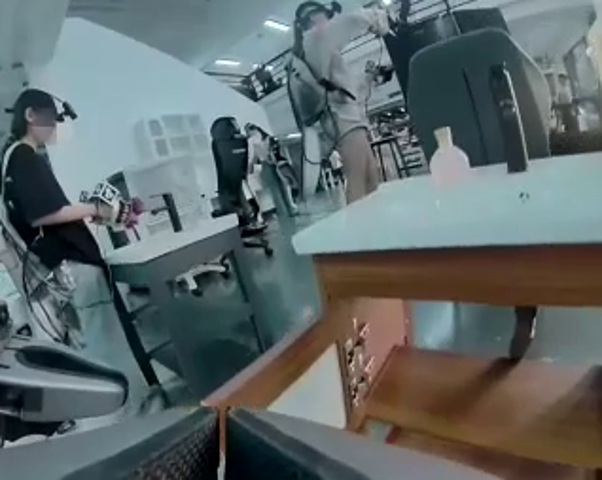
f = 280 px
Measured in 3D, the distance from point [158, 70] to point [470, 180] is 466.1 cm.
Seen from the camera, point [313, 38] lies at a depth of 152.8 cm.
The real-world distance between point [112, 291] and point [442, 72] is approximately 147.1 cm.
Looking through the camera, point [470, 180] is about 54.1 cm away.
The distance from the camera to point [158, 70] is 367.4 cm.
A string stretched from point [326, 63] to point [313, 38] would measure 17.6 cm.
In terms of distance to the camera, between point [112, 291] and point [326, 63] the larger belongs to point [326, 63].
